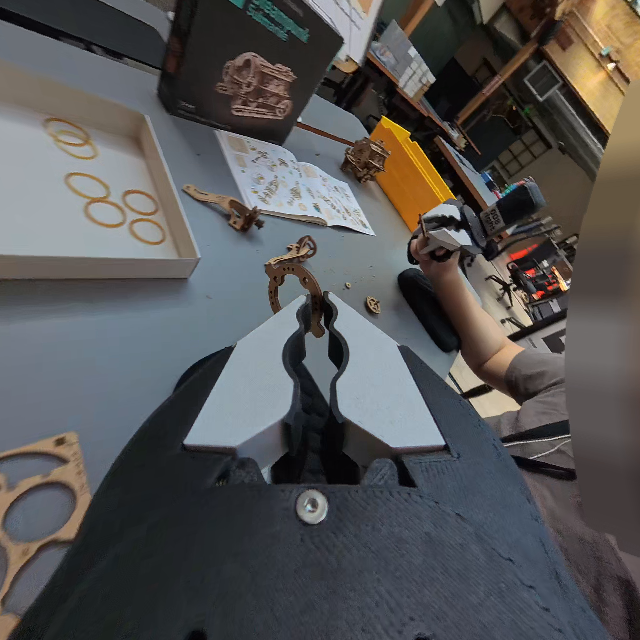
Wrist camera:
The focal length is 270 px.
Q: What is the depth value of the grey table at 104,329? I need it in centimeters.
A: 19.0 centimeters
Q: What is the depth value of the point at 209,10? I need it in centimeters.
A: 26.3 centimeters
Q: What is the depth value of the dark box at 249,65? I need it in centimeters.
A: 32.7 centimeters
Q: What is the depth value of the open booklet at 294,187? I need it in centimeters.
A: 41.8 centimeters
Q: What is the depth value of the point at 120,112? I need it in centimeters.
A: 25.2 centimeters
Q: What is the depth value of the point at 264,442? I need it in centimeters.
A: 6.8 centimeters
